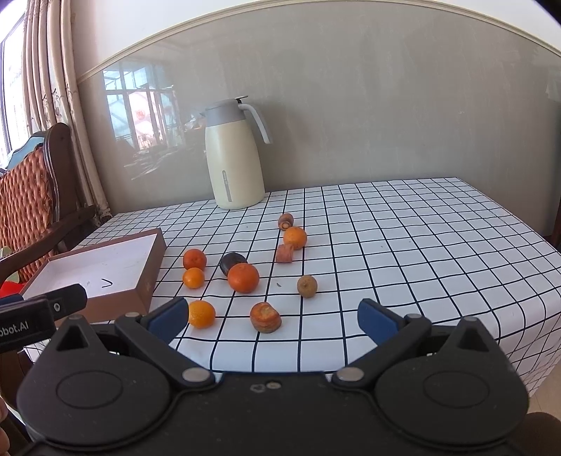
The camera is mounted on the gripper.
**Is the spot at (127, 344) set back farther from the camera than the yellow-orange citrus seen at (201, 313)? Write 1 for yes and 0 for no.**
0

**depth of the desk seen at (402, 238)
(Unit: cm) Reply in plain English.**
It's 41.0 cm away.

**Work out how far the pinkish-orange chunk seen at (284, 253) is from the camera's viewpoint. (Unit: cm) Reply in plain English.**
About 39.6 cm from the camera.

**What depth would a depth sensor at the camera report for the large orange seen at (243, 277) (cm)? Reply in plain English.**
33.9 cm, roughly.

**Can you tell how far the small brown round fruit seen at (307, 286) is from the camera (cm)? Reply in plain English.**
Estimated at 31.9 cm.

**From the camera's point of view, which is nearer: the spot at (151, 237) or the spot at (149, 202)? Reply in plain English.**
The spot at (151, 237) is nearer.

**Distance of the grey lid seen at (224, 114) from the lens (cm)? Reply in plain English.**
Around 55.5 cm.

